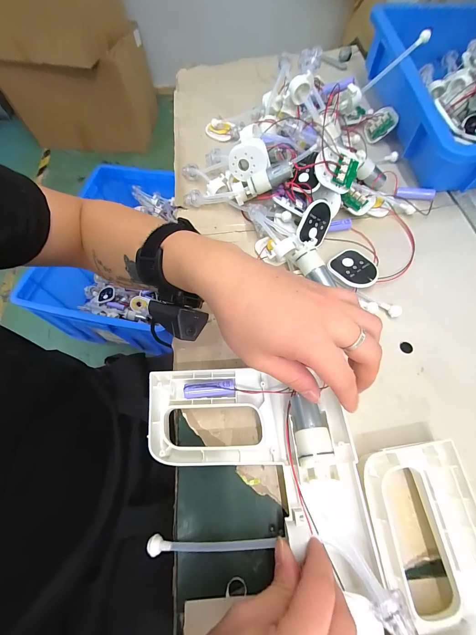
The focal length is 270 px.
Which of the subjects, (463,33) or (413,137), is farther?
(463,33)

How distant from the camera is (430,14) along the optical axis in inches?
18.47

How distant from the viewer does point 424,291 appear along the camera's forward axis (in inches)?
13.23

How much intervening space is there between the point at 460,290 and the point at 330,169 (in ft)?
0.724

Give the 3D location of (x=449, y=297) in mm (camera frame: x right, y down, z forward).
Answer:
(258, -25, 333)

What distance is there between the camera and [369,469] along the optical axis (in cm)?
23.6

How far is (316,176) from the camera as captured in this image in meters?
0.354

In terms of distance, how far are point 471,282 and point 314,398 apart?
285 mm

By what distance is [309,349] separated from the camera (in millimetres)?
170

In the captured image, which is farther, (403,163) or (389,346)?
(403,163)

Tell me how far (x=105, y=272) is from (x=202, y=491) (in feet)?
0.790

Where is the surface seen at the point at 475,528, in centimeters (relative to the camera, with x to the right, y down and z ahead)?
(18.7, 16.6, 21.4)

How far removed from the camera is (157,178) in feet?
2.996

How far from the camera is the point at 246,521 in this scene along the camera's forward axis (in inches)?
9.51

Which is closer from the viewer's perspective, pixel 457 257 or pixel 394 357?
pixel 394 357

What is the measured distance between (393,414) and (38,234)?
14.78 inches

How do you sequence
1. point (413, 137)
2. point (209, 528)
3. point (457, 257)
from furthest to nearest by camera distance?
point (413, 137) → point (457, 257) → point (209, 528)

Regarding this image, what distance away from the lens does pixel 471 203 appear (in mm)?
400

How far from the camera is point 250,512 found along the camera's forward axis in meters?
0.245

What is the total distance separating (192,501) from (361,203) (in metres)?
0.412

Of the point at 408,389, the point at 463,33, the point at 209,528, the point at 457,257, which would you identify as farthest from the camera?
the point at 463,33

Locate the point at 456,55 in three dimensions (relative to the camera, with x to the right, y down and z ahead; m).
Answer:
(0.423, -0.507, 0.527)

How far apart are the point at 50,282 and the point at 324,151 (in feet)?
2.640
